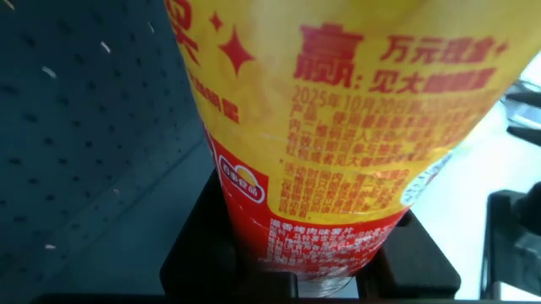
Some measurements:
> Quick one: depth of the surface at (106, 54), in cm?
23.3 centimetres.
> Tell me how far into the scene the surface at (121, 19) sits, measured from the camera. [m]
0.233 metres.
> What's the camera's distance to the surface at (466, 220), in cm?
51.9 centimetres.
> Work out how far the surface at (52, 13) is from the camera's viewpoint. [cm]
18.6 centimetres.
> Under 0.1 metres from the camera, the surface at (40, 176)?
Nope.
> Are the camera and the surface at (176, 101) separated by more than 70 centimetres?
Nope.
